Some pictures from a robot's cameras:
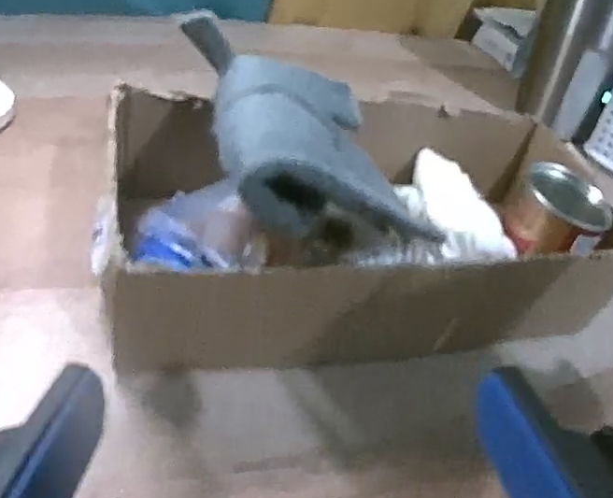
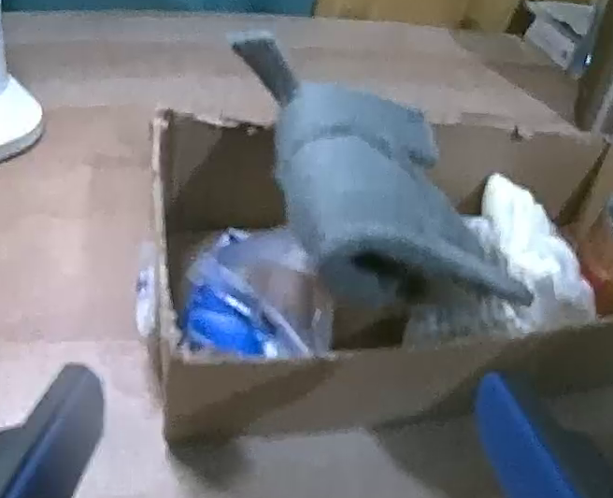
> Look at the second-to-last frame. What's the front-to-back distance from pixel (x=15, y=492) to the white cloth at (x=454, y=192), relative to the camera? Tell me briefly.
Looks like 21.6 centimetres.
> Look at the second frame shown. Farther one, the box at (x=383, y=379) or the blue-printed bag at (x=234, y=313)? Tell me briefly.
Farther: the blue-printed bag
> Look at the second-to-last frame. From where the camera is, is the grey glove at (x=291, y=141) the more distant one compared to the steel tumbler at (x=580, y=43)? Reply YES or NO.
NO
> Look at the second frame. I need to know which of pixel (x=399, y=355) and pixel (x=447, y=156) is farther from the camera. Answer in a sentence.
Pixel (x=447, y=156) is farther.
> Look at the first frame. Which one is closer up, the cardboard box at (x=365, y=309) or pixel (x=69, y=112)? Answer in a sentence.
The cardboard box at (x=365, y=309) is closest.
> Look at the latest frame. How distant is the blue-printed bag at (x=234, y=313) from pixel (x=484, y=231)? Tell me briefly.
Around 13.2 centimetres, point to point.
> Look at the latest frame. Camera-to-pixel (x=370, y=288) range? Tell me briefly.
16.8 centimetres, roughly.
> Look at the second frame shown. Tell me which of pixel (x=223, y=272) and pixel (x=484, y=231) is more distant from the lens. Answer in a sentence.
The more distant is pixel (x=484, y=231).
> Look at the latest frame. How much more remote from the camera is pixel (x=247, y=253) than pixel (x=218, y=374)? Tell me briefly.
by 5.9 centimetres
